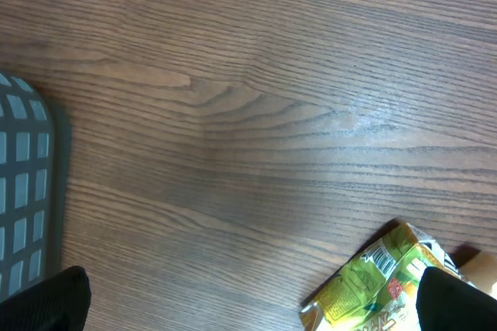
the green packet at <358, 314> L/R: right
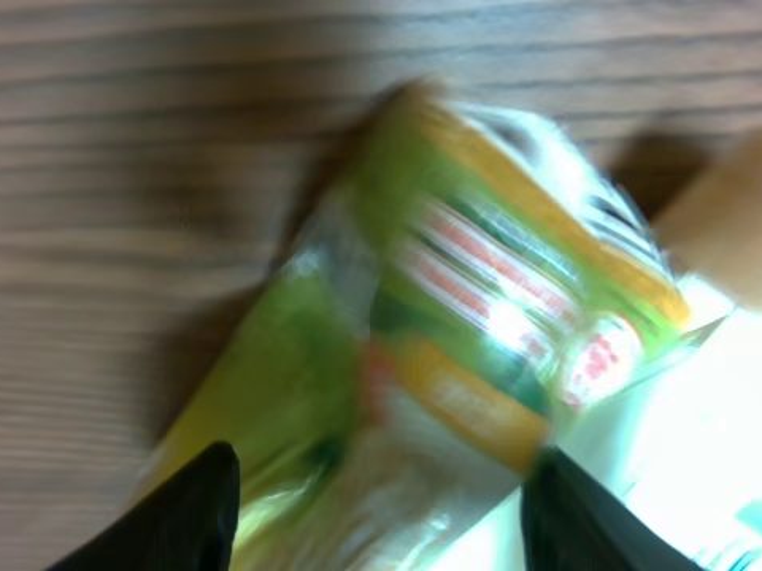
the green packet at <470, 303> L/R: right
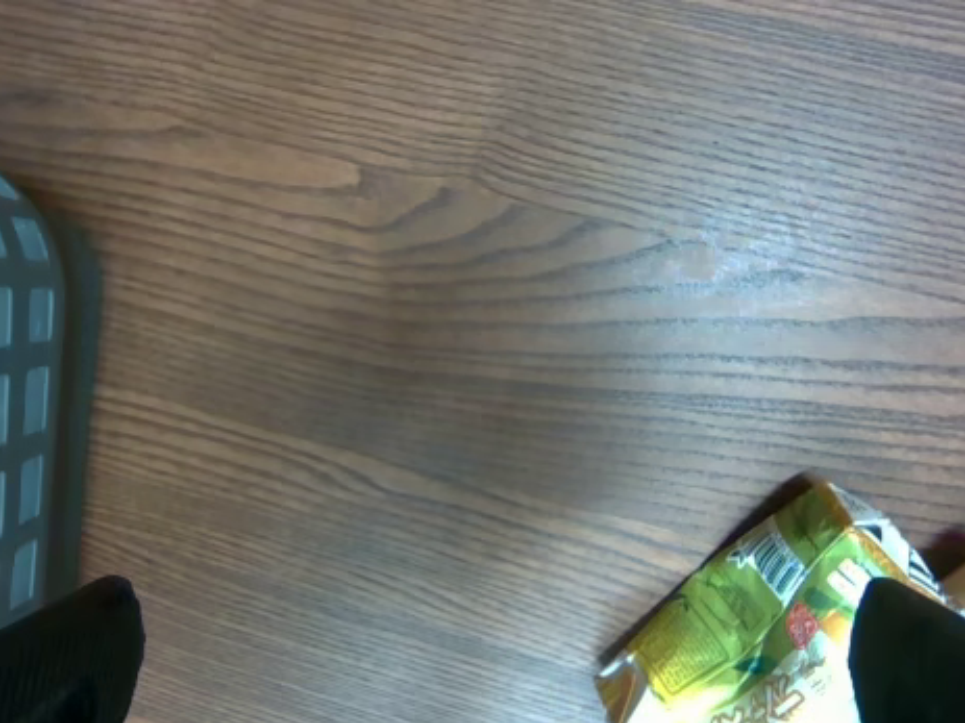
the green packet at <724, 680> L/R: right
